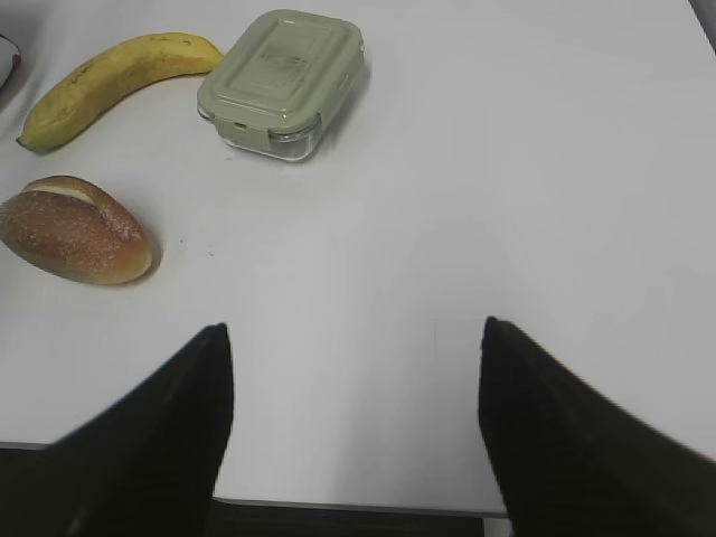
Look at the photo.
What's the along-axis gap between the gripper tips and the bread at (63, 224) (centimeters)? Roughly is fine. Say it as you would aloud.

twenty-four centimetres

Looking at the gripper, is the bread at (63, 224) off to its left or its right?

left

